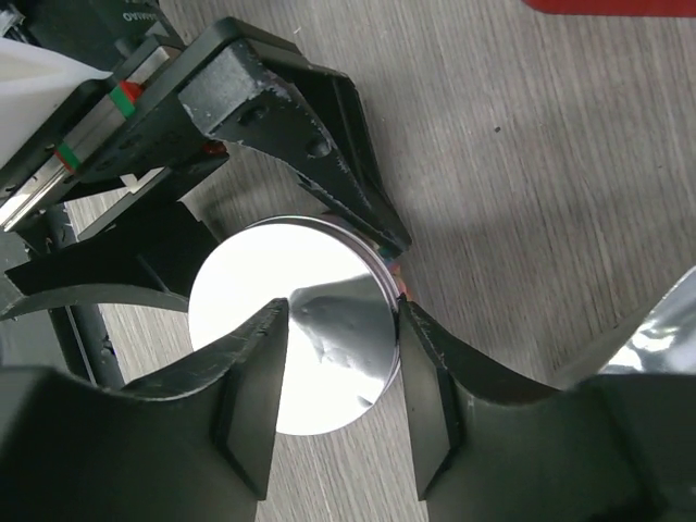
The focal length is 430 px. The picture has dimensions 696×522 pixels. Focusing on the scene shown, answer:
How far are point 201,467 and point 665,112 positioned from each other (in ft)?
0.668

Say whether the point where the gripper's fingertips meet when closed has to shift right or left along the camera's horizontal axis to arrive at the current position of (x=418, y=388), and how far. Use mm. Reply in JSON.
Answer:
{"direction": "right", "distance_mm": 19}

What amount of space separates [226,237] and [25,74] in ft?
0.467

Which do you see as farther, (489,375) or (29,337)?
(29,337)

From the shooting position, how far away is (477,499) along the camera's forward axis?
64 millimetres

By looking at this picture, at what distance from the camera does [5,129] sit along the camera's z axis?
0.327 feet

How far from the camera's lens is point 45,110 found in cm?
10.2

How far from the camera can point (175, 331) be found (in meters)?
0.252

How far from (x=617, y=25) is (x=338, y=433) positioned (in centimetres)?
23.0

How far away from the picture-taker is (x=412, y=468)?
103 mm

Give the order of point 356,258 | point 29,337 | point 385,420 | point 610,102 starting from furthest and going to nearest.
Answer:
point 29,337 → point 385,420 → point 610,102 → point 356,258

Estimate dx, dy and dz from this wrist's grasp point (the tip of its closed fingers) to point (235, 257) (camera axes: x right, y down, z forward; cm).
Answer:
(-3.9, -1.9, 0.6)

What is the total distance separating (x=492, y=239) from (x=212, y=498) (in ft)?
0.525

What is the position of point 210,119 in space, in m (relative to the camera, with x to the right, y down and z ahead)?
(-0.032, -0.033, 0.099)

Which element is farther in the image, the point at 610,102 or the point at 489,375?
the point at 610,102

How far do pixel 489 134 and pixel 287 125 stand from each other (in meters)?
0.109

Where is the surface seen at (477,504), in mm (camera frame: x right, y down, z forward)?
(20, 37, 64)

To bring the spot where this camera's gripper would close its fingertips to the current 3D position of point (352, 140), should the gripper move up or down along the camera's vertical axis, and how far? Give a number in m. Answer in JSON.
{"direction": "up", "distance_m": 0.067}

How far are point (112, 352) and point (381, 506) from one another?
0.661 ft

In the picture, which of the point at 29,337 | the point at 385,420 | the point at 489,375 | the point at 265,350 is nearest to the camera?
the point at 489,375

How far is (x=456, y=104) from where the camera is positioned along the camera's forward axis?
0.190m

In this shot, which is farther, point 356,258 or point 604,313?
point 604,313

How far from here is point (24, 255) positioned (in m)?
0.274

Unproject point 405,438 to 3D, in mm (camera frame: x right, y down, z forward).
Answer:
(29, 94, 224)

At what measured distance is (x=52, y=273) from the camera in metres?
0.144

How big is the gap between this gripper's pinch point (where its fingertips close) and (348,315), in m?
0.003

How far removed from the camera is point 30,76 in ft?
0.304
